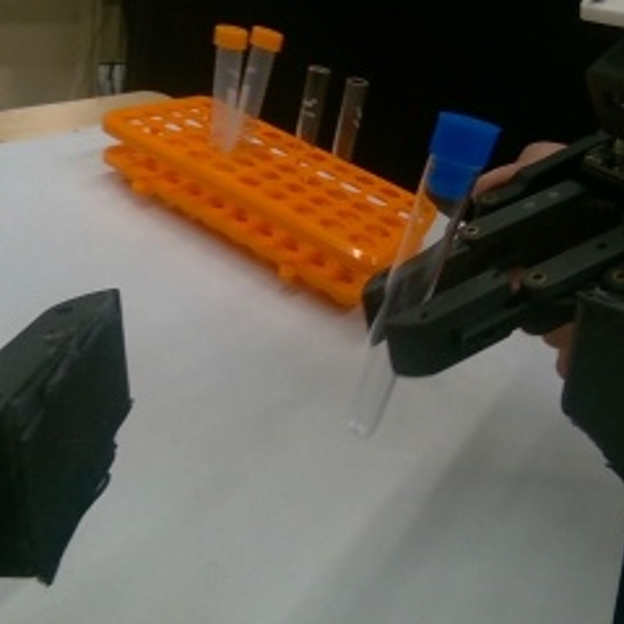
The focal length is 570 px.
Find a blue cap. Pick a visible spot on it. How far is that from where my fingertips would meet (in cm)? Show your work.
Where the fingertips would meet: at (338, 322), depth ~ 11.2 cm
Blue cap: at (461, 141), depth ~ 14.8 cm
Forward = object depth - fingertip depth = 14.8 - 11.2 = 3.6 cm
Right of the fingertips ~ 3.6 cm
Down from the fingertips ~ -4.7 cm
Total distance = sqrt(forward**2 + right**2 + down**2) = sqrt(3.6**2 + 3.6**2 + (-4.7)**2) = 6.9 cm
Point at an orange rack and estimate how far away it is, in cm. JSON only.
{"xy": [289, 201], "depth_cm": 37.1}
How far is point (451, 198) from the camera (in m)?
0.155
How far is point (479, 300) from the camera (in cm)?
16.5
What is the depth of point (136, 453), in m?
0.249
